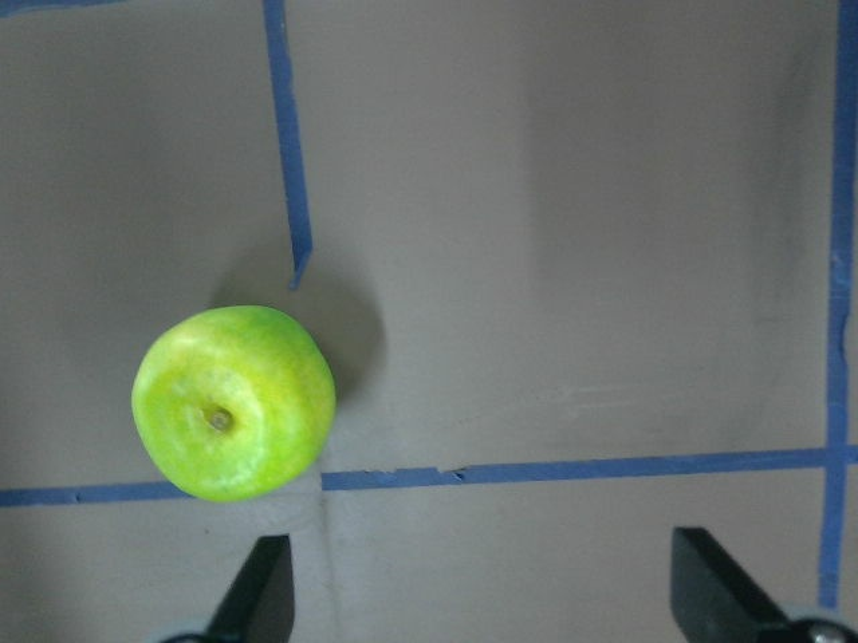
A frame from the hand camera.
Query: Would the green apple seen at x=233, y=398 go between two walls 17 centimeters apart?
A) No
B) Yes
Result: B
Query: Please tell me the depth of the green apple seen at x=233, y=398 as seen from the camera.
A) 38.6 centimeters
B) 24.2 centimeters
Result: B
